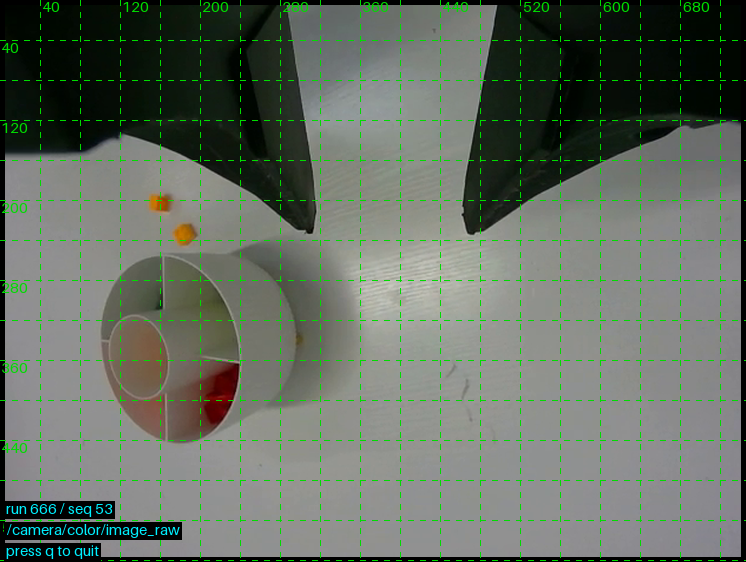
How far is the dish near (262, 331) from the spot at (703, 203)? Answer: 30.8 cm
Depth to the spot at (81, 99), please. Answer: 3.5 cm
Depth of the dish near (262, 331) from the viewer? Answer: 34.8 cm
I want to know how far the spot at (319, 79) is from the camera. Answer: 38.6 cm
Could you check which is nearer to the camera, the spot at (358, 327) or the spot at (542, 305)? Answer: the spot at (542, 305)
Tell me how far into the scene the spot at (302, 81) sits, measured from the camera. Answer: 39.3 cm
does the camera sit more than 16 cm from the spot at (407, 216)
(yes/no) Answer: yes
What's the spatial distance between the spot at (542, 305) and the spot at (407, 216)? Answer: 12.0 cm
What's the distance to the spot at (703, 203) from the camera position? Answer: 28.5 cm
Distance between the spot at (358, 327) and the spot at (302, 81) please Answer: 21.6 cm
